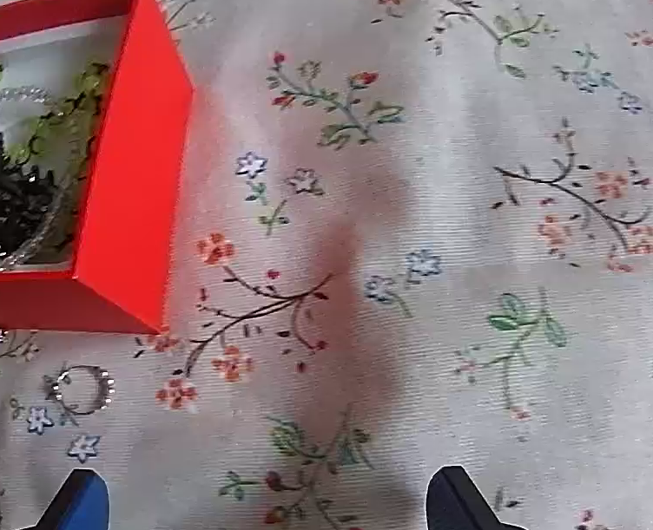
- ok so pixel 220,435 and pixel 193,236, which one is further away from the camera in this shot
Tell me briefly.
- Pixel 193,236 is further away.
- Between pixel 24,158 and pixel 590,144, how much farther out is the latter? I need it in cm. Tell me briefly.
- Around 2.9 cm, I think.
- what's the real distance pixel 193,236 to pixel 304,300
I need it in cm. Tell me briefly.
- approx 4.1 cm
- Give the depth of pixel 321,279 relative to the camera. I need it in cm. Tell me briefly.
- 15.5 cm.
